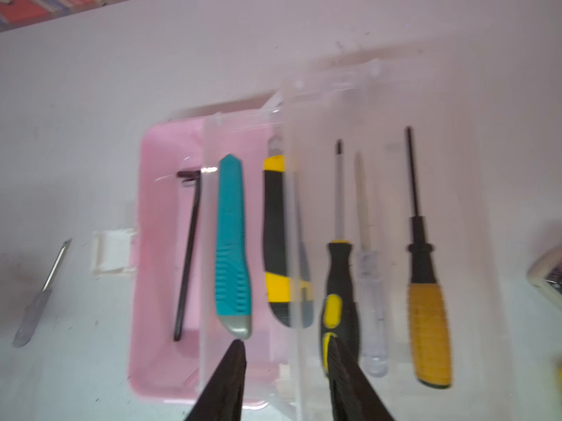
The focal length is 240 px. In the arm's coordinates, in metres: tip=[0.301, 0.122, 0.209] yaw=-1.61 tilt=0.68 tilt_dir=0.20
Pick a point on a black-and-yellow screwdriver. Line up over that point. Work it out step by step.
Black-and-yellow screwdriver: at (337, 318)
Going straight down, the gripper lands at: (301, 310)
Error right in the image ≈ 0.025 m
Error up in the image ≈ 0.000 m
Image right, in the arm's axes = (cos(yaw), sin(yaw)) = (cos(-1.61), sin(-1.61)) = (-0.039, -0.999)
Image up, in the arm's axes = (-sin(yaw), cos(yaw)) = (0.999, -0.039)
Move = error right × image right + error up × image up = 0.025 × (-0.039, -0.999) + 0.000 × (0.999, -0.039) = (-0.001, -0.025) m
Target = tip + move = (0.301, 0.122) + (-0.001, -0.025) = (0.300, 0.097) m
Distance to move = √((-0.001)² + (-0.025)²) = 0.025 m
Lined up before moving (within 0.02 m)? 0.025 ≥ 0.02, so no
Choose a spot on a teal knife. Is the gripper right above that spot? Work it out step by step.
Teal knife: at (232, 280)
Going straight down, the gripper lands at: (301, 310)
Error right in the image ≈ -0.064 m
Error up in the image ≈ 0.019 m
Image right, in the arm's axes = (cos(yaw), sin(yaw)) = (cos(-1.61), sin(-1.61)) = (-0.039, -0.999)
Image up, in the arm's axes = (-sin(yaw), cos(yaw)) = (0.999, -0.039)
Move = error right × image right + error up × image up = -0.064 × (-0.039, -0.999) + 0.019 × (0.999, -0.039) = (0.021, 0.063) m
Target = tip + move = (0.301, 0.122) + (0.021, 0.063) = (0.322, 0.185) m
Distance to move = √(0.021² + 0.063²) = 0.066 m
Lined up (within 0.02 m)? 0.066 ≥ 0.02, so no
